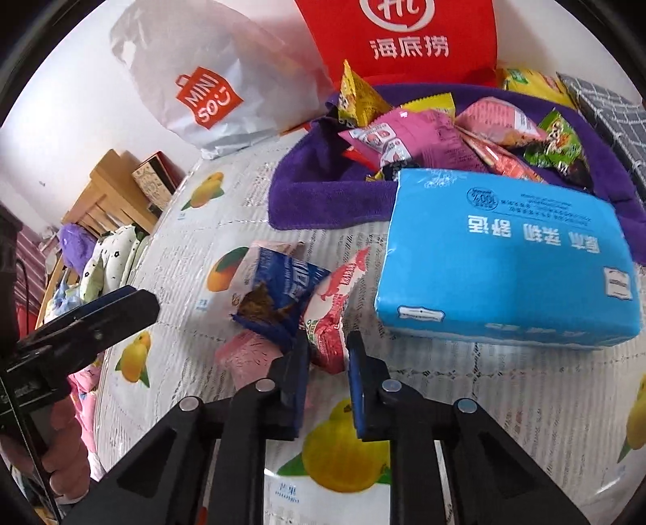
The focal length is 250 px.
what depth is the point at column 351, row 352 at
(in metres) 0.100 m
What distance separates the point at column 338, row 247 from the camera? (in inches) 7.4 in
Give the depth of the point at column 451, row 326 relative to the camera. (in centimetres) 9.7 cm
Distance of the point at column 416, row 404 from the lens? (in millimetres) 68 mm
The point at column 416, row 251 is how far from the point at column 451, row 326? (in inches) 1.4 in
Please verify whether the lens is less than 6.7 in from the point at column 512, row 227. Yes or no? Yes
